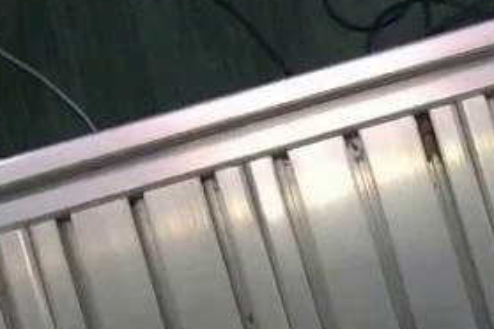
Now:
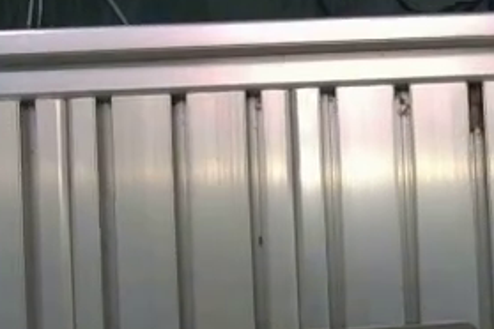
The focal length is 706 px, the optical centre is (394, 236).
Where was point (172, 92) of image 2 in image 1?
[129, 195]
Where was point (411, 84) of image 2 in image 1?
[359, 129]
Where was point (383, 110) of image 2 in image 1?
[338, 161]
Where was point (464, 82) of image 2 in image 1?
[410, 115]
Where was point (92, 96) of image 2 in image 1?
[52, 218]
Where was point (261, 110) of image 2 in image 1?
[219, 190]
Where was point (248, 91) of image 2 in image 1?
[202, 175]
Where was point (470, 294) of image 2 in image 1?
[466, 320]
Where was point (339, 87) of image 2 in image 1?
[289, 150]
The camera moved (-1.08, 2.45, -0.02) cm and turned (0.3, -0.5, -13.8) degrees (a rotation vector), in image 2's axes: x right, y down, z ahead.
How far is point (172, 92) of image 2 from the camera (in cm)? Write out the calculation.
Same point in image 1: (129, 195)
Lens distortion: small
Corrected for the turn = (129, 195) rotated by (-0.3, 0.5, 13.8) degrees = (153, 138)
Shift in y = 138 − 92 = 46 px
Pixels from centre = 138 − 236 = -98 px
Depth = (focal length × move down − pixels from centre × move ahead) ÷ shift = (706 × 2.45 − (-98) × (-0.02)) ÷ 46 = (1729.7 − 1.96) ÷ 46 = 1727.74 ÷ 46 = 37.6 cm
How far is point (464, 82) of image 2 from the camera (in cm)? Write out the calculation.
Same point in image 1: (410, 115)
Lens distortion: small
Corrected for the turn = (410, 115) rotated by (-0.3, 0.5, 13.8) degrees = (444, 127)
Shift in y = 127 − 82 = 45 px
Pixels from centre = 127 − 236 = -109 px
Depth = (focal length × move down − pixels from centre × move ahead) ÷ shift = (706 × 2.45 − (-109) × (-0.02)) ÷ 45 = (1729.7 − 2.18) ÷ 45 = 1727.52 ÷ 45 = 38.4 cm
